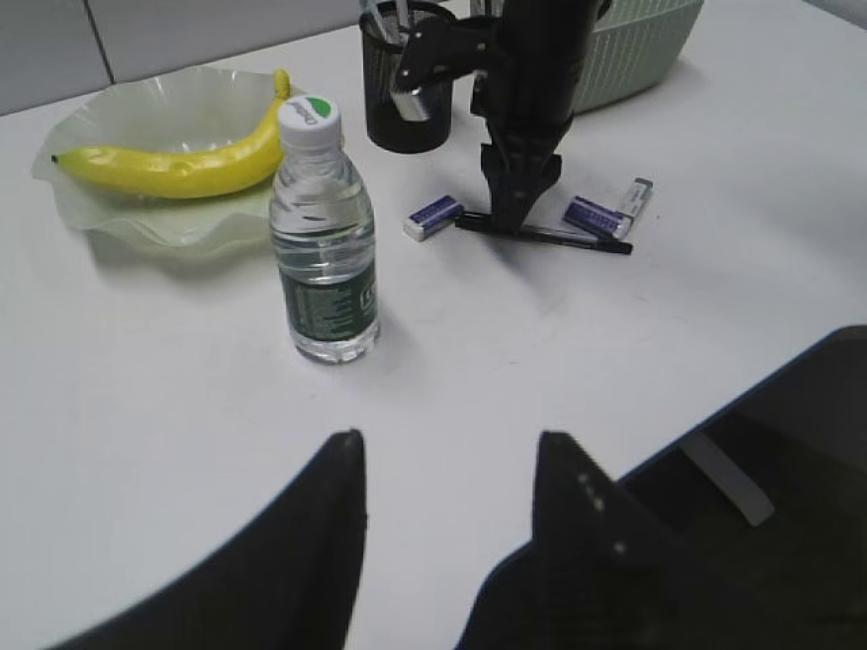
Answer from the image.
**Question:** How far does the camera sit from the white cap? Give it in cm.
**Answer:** 32.3 centimetres

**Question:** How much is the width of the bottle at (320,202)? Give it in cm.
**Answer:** 5.6 centimetres

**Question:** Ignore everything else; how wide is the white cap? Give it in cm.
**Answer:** 3.0 centimetres

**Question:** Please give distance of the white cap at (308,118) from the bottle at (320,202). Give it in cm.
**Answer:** 4.5 centimetres

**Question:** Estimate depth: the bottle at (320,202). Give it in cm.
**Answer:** 34.9 centimetres

